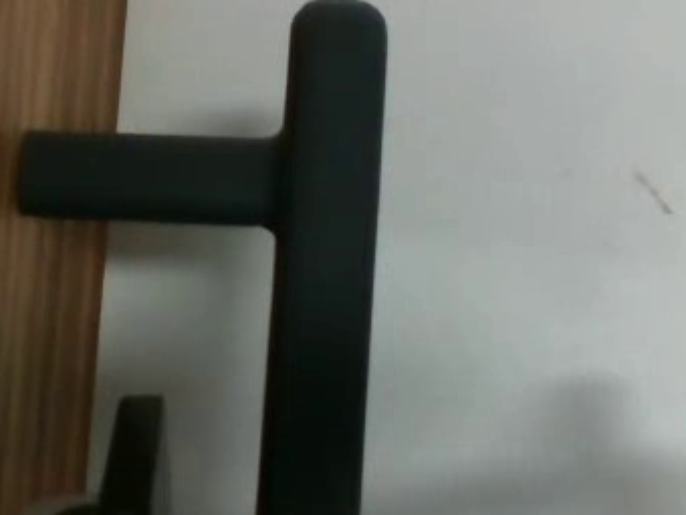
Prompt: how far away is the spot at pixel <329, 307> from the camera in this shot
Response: 0.171 m, roughly.

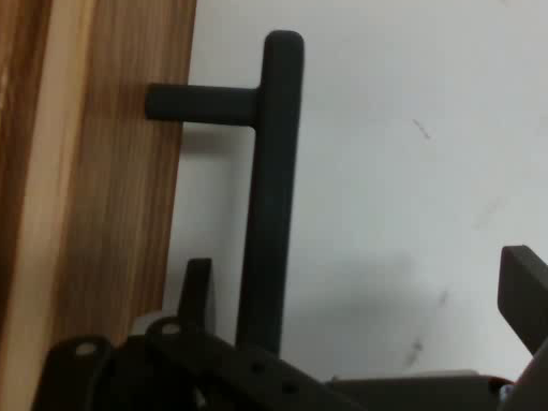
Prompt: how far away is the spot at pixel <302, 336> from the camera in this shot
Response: 0.266 m, roughly.

